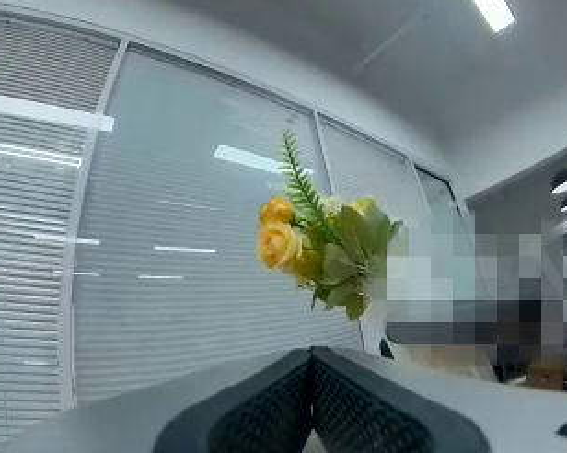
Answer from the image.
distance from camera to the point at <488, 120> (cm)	248
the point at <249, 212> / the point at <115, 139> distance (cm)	56
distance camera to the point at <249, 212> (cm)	108
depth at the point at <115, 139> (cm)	86
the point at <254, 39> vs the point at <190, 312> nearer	point at <190, 312>
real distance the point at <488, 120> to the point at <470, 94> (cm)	42
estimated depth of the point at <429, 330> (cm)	18
